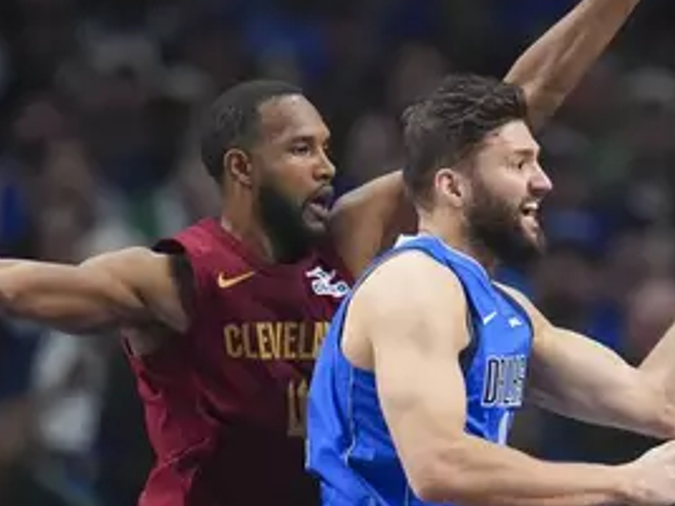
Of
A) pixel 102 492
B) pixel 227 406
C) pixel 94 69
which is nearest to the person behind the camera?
pixel 227 406

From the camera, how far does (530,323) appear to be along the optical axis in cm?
1223

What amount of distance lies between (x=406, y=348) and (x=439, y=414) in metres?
0.23

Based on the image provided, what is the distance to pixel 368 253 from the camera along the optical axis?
45.4 ft

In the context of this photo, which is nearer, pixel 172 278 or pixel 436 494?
pixel 436 494

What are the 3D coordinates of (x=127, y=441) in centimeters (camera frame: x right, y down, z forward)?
(-70, 63, 2038)

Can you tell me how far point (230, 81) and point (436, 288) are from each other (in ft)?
40.5

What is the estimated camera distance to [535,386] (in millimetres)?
12862

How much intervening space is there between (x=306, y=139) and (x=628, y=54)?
1087cm

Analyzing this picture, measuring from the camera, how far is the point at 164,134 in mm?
23058

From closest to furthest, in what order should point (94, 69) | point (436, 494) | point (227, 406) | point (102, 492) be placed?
point (436, 494), point (227, 406), point (102, 492), point (94, 69)

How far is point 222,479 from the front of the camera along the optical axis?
13.4 m

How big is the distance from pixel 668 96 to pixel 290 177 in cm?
986

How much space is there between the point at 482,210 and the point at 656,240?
375 inches

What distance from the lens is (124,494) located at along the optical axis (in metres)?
20.2

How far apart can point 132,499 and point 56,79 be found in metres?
4.23

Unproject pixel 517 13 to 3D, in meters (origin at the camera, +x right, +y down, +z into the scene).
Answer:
(0.73, -0.97, 24.80)

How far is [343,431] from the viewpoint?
39.0 feet

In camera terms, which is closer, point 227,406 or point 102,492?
point 227,406

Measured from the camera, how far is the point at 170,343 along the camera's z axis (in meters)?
13.5

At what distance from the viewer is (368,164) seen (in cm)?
2230

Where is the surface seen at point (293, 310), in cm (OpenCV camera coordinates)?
(-10, 13, 1351)

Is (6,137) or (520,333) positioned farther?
(6,137)
